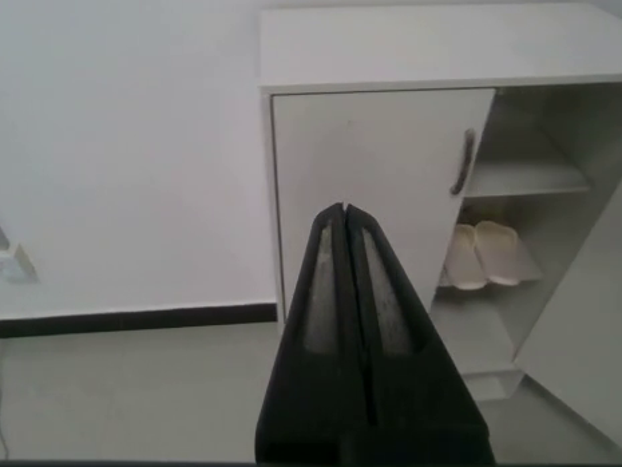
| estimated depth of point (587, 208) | 66 centimeters |
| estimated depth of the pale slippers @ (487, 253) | 81 centimeters |
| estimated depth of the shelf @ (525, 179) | 65 centimeters |
